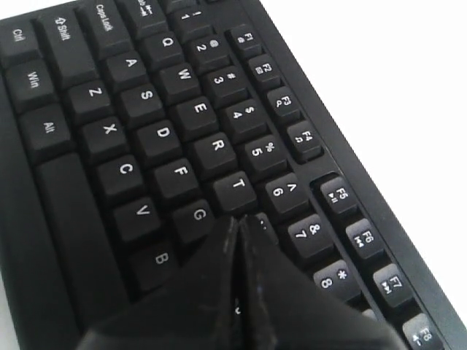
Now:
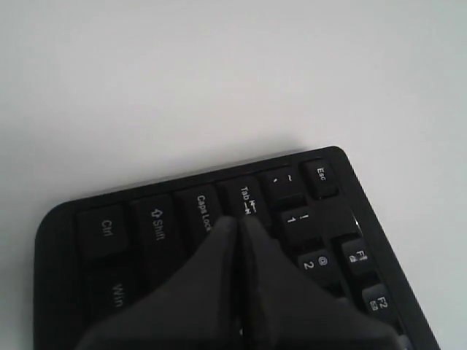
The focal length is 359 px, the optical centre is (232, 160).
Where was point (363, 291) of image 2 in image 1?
[249, 60]
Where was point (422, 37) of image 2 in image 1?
out of view
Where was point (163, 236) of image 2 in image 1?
[68, 37]
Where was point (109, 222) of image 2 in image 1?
[20, 31]
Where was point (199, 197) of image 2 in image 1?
[98, 6]
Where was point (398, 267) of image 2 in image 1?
[284, 44]
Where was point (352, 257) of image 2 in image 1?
[240, 38]
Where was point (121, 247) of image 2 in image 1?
[32, 48]
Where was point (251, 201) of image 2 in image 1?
[147, 6]
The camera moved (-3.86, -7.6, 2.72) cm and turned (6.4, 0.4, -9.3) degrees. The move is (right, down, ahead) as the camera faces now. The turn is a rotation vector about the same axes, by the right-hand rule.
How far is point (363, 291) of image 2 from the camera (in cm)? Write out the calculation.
In image 1: (249, 60)
Lens distortion: small
Without the rotation = (249, 60) rotated by (-6.4, -0.4, 9.3) degrees = (258, 106)
Parallax in y = 106 − 291 = -185 px
Pixels from centre = 106 − 160 = -54 px
Depth = (focal length × move down − pixels from centre × move ahead) ÷ parallax = (359 × (-7.6) − (-54) × 2.72) ÷ (-185) = (-2728.4 − (-146.88)) ÷ (-185) = -2581.52 ÷ (-185) = 14.0 cm
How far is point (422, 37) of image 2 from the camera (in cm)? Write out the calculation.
In image 1: out of view, so can't triangulate
Depth ≈ 25.7 cm
